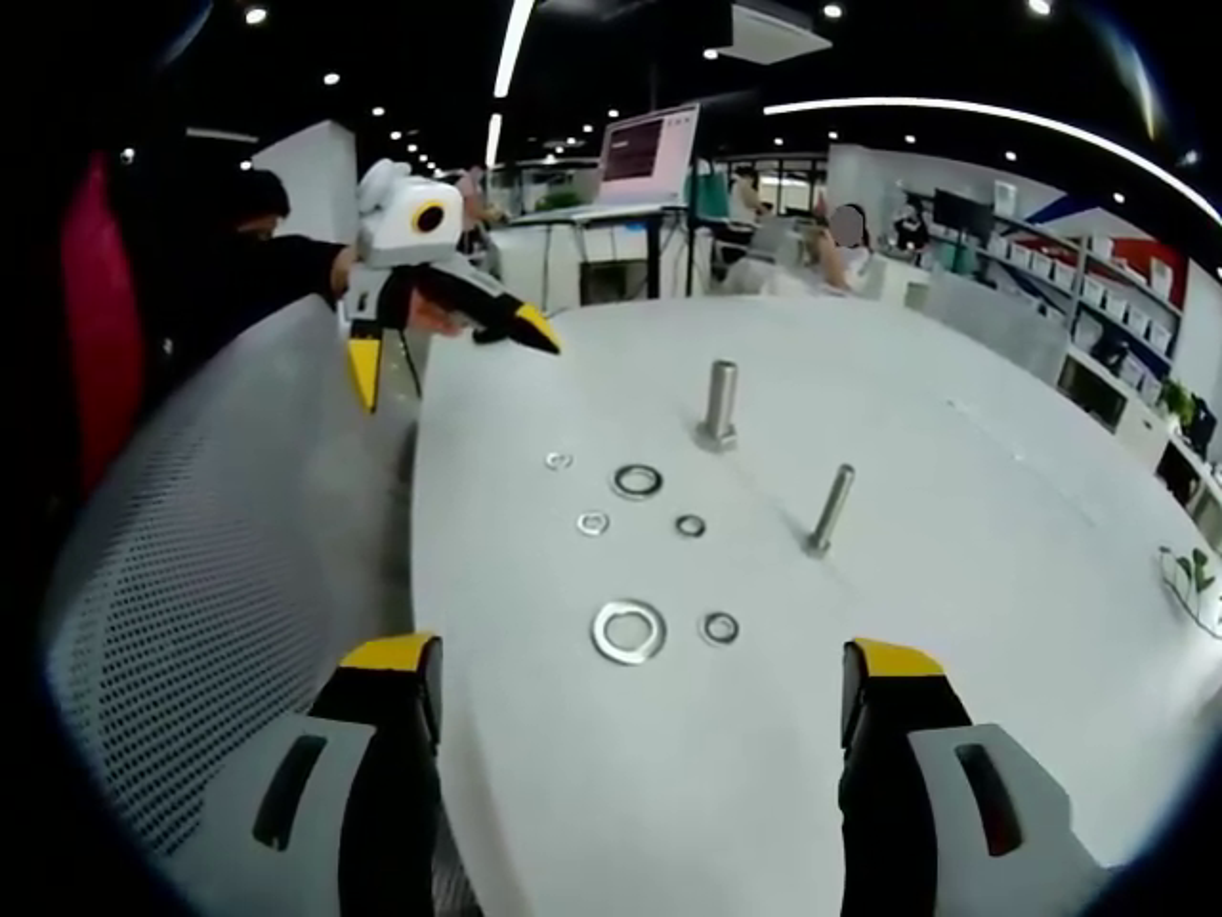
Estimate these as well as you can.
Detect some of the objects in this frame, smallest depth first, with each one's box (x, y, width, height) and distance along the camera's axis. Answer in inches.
metal washer: [699, 611, 42, 37], 7.1 in
metal washer: [592, 600, 74, 65], 7.6 in
silver metal bolt: [806, 464, 49, 94], 8.4 in
metal washer: [674, 514, 32, 25], 9.4 in
metal washer: [577, 510, 34, 27], 9.6 in
metal washer: [611, 464, 52, 37], 11.0 in
silver metal bolt: [697, 359, 40, 94], 11.5 in
computer monitor: [596, 105, 103, 99], 27.6 in
gray mesh chair: [747, 216, 57, 53], 94.0 in

